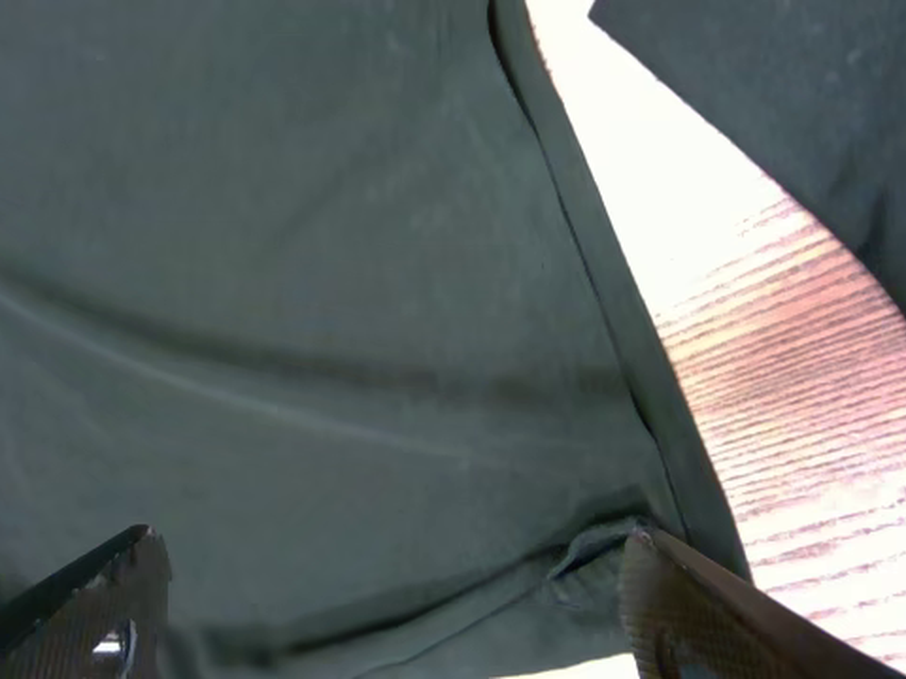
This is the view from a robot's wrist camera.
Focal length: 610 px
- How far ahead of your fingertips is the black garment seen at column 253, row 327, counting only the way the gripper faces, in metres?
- 0.184 metres.
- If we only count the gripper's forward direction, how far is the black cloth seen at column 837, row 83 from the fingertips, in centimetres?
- 11.0 centimetres.
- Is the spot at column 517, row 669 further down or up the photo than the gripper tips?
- Down.
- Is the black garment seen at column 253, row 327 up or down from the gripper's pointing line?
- Down.
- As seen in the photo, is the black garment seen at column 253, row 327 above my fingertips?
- Yes.
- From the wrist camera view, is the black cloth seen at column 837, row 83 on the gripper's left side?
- No.
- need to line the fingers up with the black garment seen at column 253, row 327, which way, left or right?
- Left.
